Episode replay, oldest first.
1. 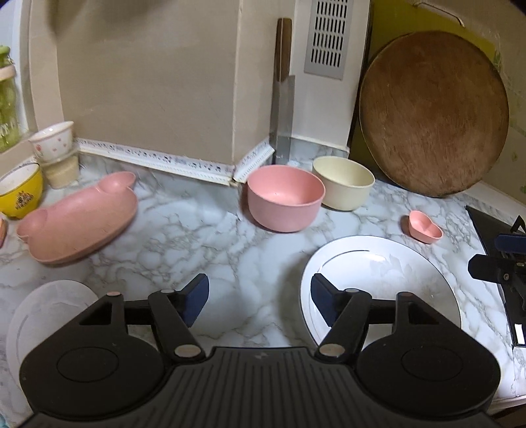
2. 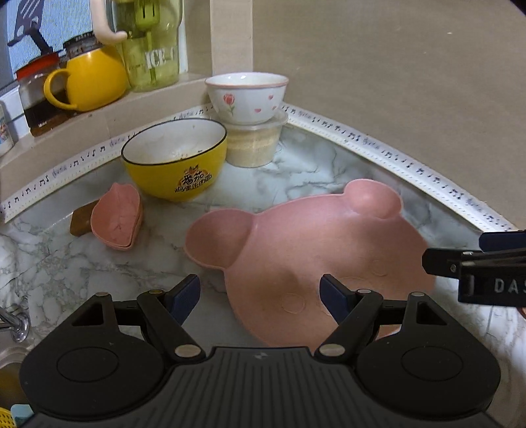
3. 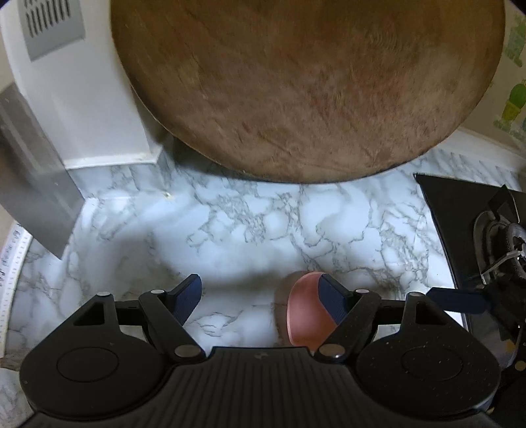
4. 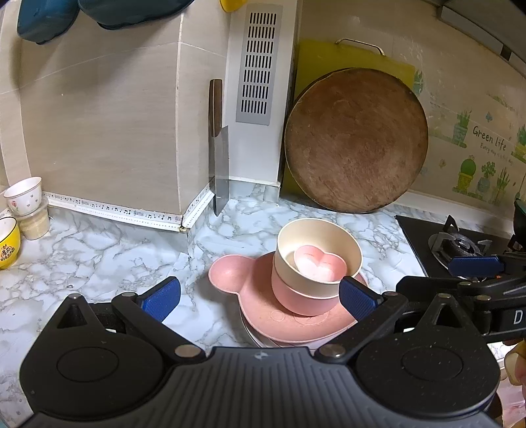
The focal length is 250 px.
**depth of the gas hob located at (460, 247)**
468 millimetres

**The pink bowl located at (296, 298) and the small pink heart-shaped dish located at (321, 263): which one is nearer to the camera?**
the pink bowl

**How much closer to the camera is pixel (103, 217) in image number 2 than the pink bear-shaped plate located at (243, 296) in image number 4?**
69 millimetres

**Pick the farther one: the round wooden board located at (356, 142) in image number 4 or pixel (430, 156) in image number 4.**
pixel (430, 156) in image number 4

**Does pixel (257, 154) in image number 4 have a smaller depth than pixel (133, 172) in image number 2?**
no

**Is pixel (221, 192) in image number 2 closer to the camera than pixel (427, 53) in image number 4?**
yes

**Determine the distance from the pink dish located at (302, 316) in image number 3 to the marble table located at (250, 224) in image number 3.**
116 millimetres

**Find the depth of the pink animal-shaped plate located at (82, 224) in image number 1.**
317 millimetres

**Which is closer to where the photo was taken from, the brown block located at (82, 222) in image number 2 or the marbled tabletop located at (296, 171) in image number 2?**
the brown block

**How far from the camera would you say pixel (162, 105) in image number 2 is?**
311 millimetres

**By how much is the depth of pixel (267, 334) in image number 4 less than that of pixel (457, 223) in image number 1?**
147 millimetres

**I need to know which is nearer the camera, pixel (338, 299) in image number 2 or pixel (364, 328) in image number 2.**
pixel (364, 328) in image number 2

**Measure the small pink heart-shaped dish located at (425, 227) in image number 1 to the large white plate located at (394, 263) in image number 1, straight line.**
160 millimetres

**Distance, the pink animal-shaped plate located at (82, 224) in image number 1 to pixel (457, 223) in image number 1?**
723 millimetres

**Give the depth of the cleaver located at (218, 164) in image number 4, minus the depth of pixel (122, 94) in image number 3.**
349 millimetres

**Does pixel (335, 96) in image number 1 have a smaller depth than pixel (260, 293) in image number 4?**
no

